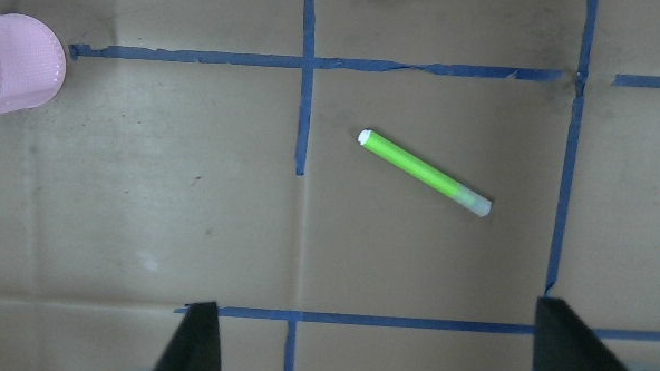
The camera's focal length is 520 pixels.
The pink cup: lateral and vertical shift needed to align the TCP? Answer in a sentence.
To line the gripper up with the pink cup, it should move 25 cm left and 9 cm up.
With 50 cm more along my pointing direction, would I still be short of the pink cup?
Nope
